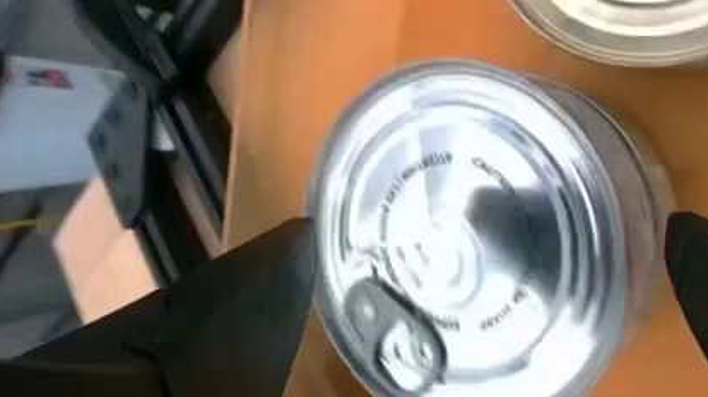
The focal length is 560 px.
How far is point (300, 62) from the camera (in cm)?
22.1
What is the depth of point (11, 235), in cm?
191.0
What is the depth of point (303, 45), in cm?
22.1
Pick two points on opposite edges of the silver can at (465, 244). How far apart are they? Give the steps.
True size ≈ 8.0 cm
Edge pixels: (315, 173), (630, 323)
Size in pixels = sqrt((630 - 315)^2 + (323 - 173)^2) = 349 px
